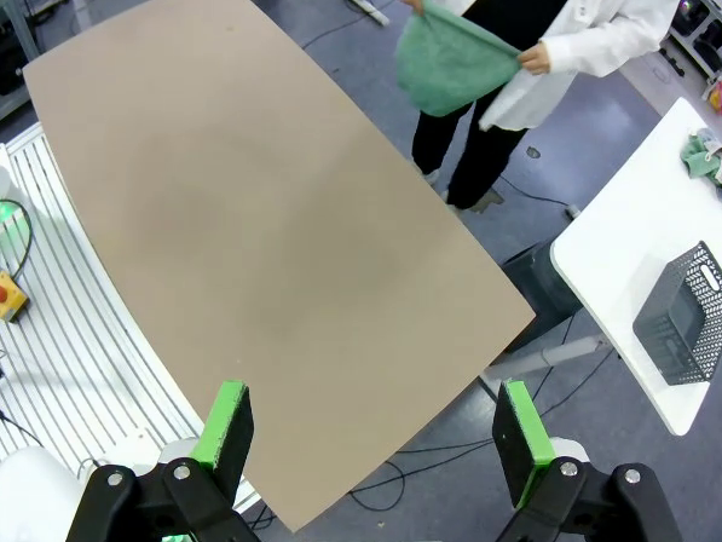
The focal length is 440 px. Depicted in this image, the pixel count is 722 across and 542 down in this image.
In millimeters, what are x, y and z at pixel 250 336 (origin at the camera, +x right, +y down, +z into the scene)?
(-179, 107, 693)

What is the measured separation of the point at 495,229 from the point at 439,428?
92.6 cm

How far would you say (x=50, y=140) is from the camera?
726 millimetres

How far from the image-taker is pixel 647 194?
3.390 feet

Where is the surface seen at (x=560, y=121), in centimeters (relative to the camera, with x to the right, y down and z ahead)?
(119.0, -89.5, 232.9)

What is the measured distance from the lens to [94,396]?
28.32 inches

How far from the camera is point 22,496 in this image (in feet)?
0.980

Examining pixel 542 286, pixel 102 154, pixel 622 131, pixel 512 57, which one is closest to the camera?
pixel 102 154

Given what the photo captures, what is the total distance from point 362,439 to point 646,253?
0.843 m

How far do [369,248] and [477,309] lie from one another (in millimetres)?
229

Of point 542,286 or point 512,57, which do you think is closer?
point 512,57

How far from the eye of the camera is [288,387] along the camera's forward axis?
0.677 meters

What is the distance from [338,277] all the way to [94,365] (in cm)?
51.5

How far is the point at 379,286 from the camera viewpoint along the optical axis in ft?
2.524

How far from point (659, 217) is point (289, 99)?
1.013 meters

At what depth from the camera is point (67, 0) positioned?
187.1cm

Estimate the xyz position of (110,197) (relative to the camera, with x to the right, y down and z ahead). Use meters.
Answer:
(-0.467, -0.138, 0.719)

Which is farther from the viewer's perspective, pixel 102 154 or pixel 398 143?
pixel 398 143

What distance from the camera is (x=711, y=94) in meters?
3.139

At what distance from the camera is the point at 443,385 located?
2.399 feet

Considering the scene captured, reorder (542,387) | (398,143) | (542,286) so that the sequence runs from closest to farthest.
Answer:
(542,286) → (542,387) → (398,143)

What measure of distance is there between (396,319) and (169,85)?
2.242 ft

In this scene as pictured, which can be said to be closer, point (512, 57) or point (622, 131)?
point (512, 57)
